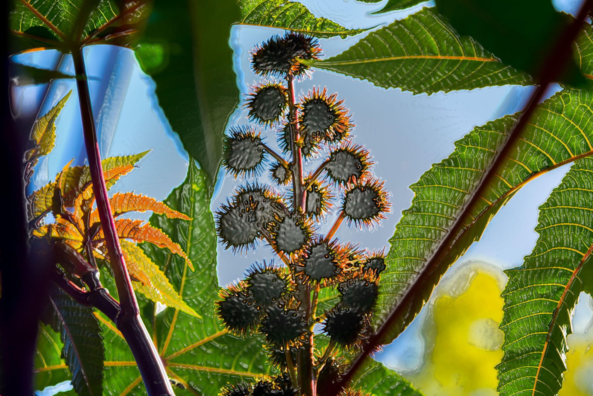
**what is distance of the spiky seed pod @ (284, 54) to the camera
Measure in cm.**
29.3

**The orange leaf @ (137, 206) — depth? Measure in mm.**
301

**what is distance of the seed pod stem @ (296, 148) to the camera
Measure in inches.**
11.6

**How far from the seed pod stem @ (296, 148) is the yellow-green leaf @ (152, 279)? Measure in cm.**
10.8

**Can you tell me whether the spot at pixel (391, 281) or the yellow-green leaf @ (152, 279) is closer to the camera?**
spot at pixel (391, 281)

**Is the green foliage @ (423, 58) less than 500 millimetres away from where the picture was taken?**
Yes.

